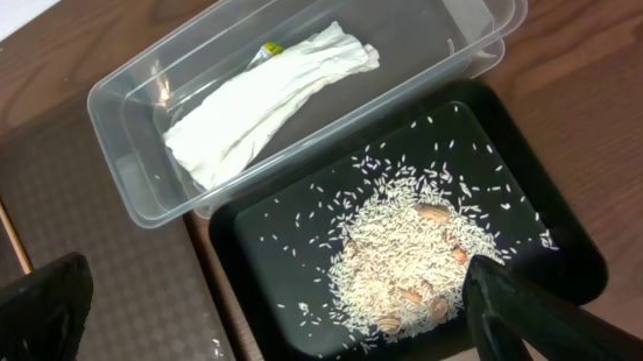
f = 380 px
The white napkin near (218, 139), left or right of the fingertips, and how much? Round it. Something like 5 centimeters left.
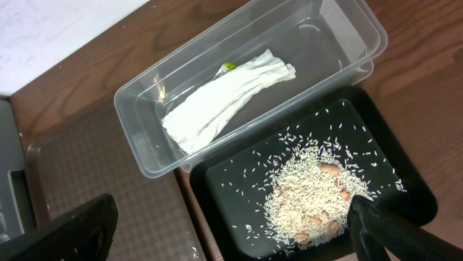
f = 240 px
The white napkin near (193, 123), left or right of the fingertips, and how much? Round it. Something like 6 centimeters left.
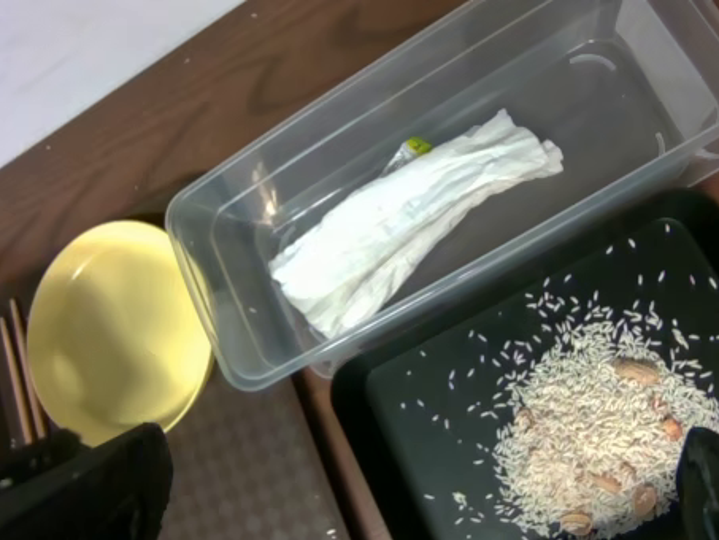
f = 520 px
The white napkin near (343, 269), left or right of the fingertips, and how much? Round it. Something like 5 centimeters left.
